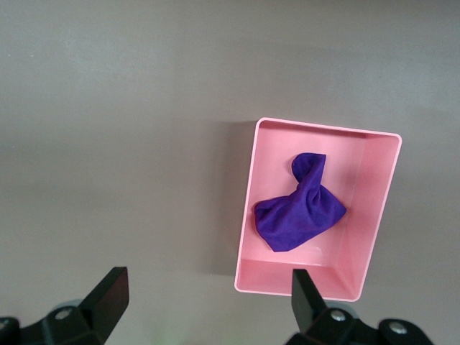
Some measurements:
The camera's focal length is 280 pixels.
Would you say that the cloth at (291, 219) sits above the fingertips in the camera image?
yes
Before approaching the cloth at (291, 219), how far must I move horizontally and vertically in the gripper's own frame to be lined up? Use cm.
right by 13.1 cm, down by 7.5 cm
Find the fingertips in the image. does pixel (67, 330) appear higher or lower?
lower
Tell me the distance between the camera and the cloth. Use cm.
roughly 54.6 cm
